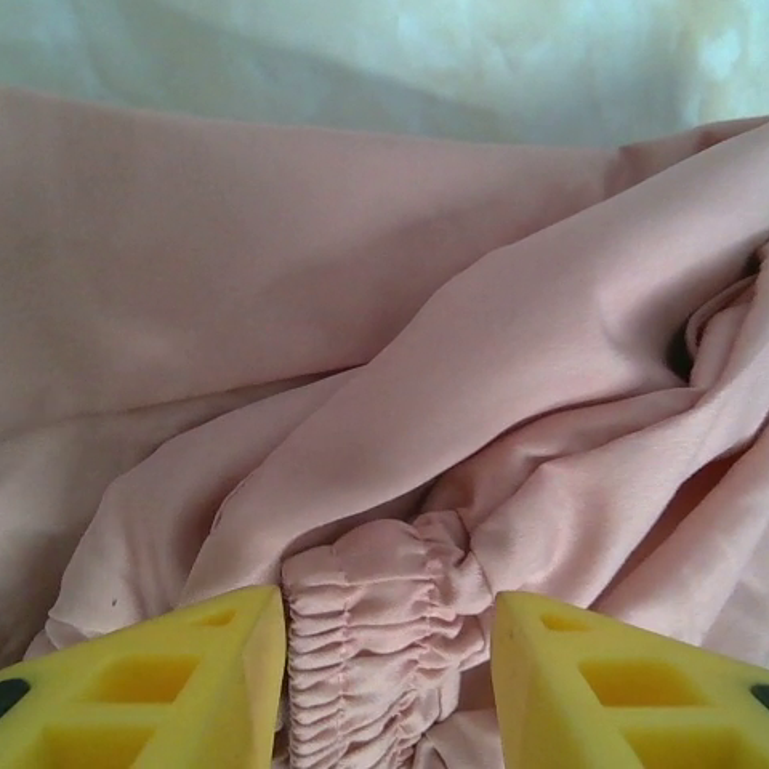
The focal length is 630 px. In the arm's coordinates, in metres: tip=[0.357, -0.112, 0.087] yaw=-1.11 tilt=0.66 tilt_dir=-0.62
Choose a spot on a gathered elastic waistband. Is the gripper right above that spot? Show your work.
Gathered elastic waistband: pixel (370, 616)
Spot straight below the gripper: (294, 548)
Error right in the image ≈ 0.012 m
Error up in the image ≈ -0.015 m
Image right, in the arm's axes = (cos(yaw), sin(yaw)) = (cos(-1.11), sin(-1.11)) = (0.445, -0.896)
Image up, in the arm's axes = (-sin(yaw), cos(yaw)) = (0.896, 0.445)
Move = error right · image right + error up · image up = 0.012 · (0.445, -0.896) + (-0.015) · (0.896, 0.445) = (-0.008, -0.017) m
New position = tip + move = (0.357, -0.112) + (-0.008, -0.017) = (0.349, -0.129) m
Length of the move = √((-0.008)² + (-0.017)²) = 0.019 m
Lined up (within 0.02 m)? 0.019 < 0.02, so yes
